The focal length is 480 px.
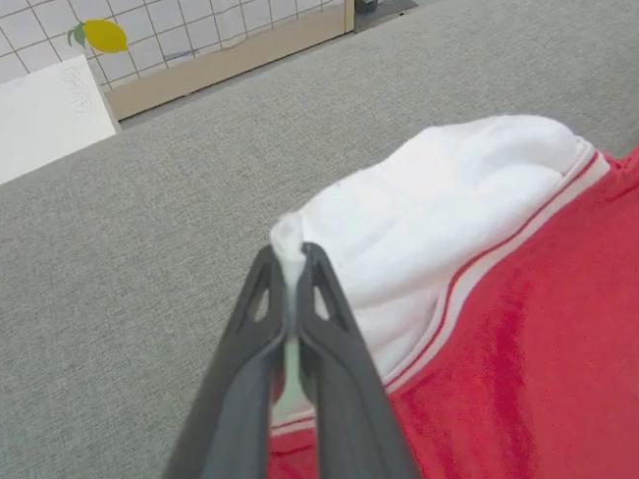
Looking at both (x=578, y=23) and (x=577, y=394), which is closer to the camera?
(x=577, y=394)

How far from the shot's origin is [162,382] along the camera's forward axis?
0.190m

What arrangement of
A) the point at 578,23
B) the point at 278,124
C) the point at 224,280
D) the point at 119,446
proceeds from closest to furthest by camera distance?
the point at 119,446, the point at 224,280, the point at 278,124, the point at 578,23

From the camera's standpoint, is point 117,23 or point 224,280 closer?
point 224,280

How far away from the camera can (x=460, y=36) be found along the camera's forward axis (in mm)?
321

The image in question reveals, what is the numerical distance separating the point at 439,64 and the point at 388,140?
3.11 inches

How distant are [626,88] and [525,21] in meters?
0.086

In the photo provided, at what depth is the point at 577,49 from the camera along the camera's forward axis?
30.0 centimetres

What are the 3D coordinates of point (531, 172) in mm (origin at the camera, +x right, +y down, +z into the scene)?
(71, -23, 166)

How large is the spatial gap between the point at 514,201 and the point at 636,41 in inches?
8.79

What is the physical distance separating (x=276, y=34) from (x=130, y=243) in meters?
0.707

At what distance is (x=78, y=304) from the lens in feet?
0.694

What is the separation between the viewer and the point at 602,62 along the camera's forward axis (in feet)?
0.956

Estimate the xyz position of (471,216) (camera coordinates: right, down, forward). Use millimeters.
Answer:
(47, -7, 153)

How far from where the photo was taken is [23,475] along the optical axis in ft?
0.565

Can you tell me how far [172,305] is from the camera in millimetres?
209

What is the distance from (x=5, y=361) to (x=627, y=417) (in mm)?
248

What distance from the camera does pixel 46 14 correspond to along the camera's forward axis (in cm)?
61.2

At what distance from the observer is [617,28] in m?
0.312

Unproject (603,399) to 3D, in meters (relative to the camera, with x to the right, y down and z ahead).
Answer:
(0.103, 0.058, 0.182)

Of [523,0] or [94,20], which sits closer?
[523,0]

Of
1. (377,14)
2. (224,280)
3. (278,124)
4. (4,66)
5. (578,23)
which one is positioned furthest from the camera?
(377,14)
